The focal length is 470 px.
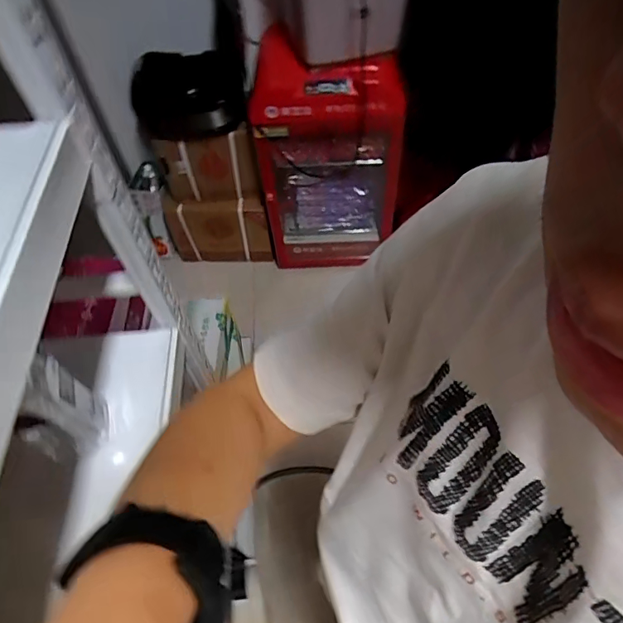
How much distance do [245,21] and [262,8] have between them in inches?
5.74

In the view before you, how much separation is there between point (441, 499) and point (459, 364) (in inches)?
3.15

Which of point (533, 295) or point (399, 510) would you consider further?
point (399, 510)

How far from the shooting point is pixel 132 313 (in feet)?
3.994

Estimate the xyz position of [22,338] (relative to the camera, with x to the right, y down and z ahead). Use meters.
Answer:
(-0.416, 0.039, 0.672)

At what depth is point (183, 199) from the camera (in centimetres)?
182.6

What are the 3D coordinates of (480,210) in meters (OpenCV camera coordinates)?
(0.103, -0.062, 0.286)

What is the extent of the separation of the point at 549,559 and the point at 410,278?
0.549 ft

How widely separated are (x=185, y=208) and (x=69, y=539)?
4.394 ft

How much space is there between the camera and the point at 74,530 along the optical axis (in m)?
0.591

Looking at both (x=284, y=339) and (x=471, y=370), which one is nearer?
(x=471, y=370)

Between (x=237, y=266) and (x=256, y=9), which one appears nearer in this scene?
(x=256, y=9)

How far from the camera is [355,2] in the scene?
1305 mm

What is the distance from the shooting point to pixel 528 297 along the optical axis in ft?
0.787

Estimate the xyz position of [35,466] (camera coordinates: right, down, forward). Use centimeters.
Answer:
(-35.3, 19.7, 59.6)

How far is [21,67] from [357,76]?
1154 mm

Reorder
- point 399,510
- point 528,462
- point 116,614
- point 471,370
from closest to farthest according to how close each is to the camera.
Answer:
point 116,614
point 528,462
point 471,370
point 399,510

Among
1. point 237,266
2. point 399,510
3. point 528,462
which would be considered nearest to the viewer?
point 528,462

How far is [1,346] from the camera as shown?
2.188ft

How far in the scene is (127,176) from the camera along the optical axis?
5.790 ft

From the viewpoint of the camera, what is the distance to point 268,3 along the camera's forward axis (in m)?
1.750

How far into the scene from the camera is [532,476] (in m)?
0.226

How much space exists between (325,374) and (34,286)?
49.0cm
